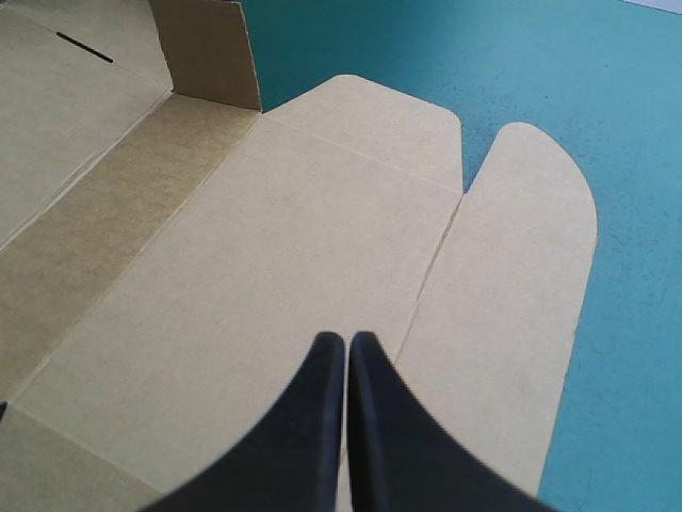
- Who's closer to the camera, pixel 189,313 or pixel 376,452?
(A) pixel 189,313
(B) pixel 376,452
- B
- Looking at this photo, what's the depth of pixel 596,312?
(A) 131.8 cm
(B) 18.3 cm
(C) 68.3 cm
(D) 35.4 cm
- D
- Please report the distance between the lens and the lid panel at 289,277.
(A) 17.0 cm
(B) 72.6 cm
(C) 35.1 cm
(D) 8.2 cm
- C
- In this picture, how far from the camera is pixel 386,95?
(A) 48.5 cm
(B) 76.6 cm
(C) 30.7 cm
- A
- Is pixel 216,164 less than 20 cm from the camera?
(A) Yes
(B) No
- B
